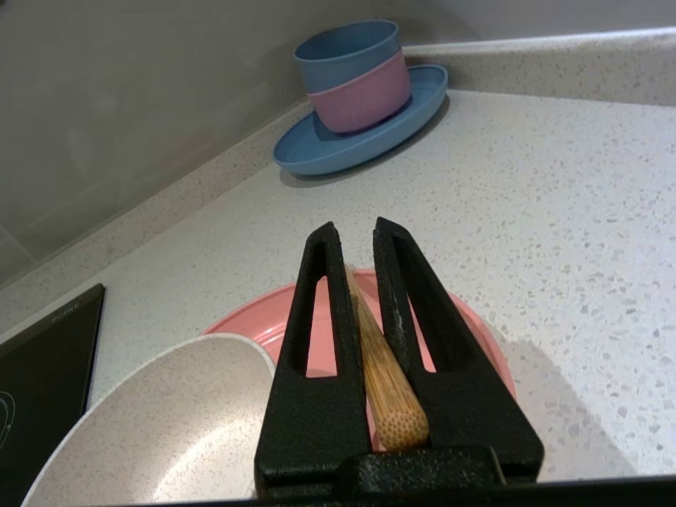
real length of the pink bowl located at 354,104 - 92 mm
